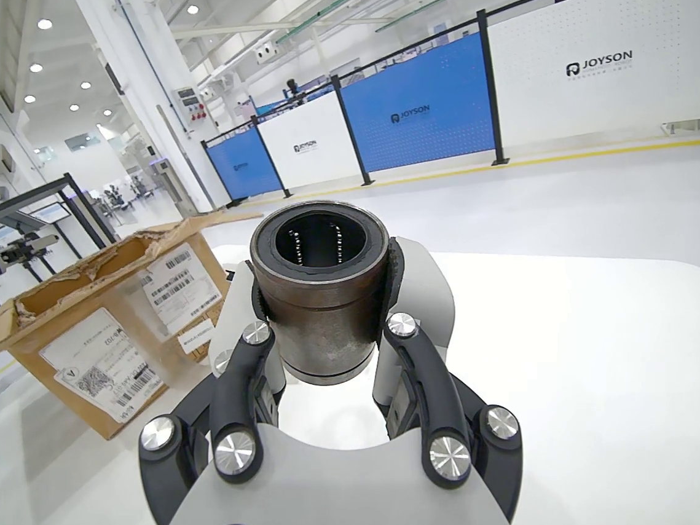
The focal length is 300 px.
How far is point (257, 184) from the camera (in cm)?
481.3
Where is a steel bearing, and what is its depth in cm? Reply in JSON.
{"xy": [319, 307], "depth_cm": 9.6}
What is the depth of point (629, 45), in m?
1.811
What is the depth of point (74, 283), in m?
0.522
